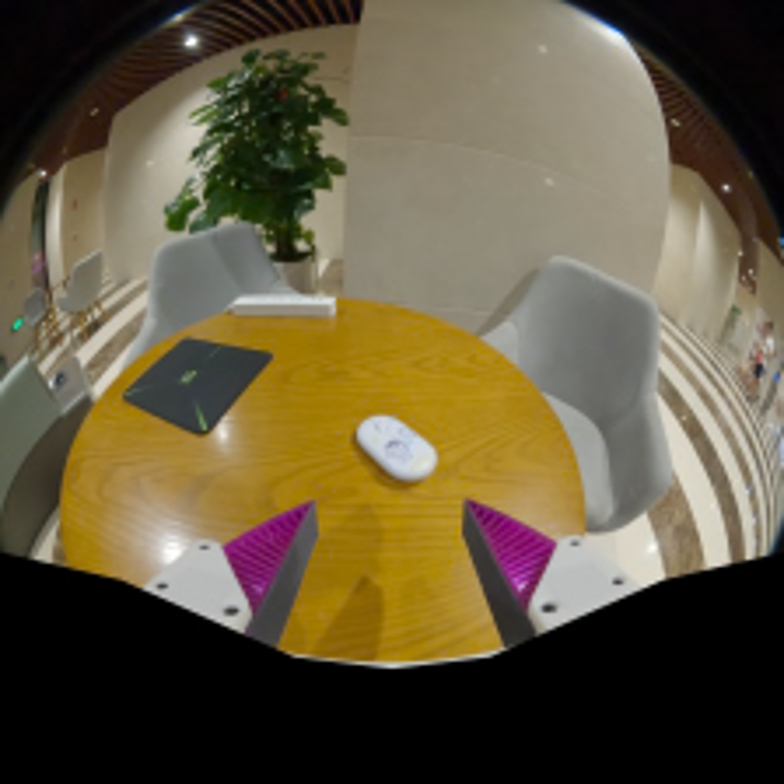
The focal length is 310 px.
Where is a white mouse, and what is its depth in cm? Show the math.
Pixel: (397, 446)
Edges: (378, 465), (412, 430)
Size in the image = √((412 - 378)² + (465 - 430)²) = 49 px
Physical size ≈ 5.7 cm
Depth = focal length × physical size / size in the image = 310 × 5.7 / 49 = 36.1 cm
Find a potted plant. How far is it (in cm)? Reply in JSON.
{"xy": [264, 159], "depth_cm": 102.1}
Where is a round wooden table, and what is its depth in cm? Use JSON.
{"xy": [211, 474], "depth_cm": 30.7}
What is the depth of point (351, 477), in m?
0.328
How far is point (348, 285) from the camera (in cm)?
105.9
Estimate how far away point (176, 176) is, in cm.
255.6
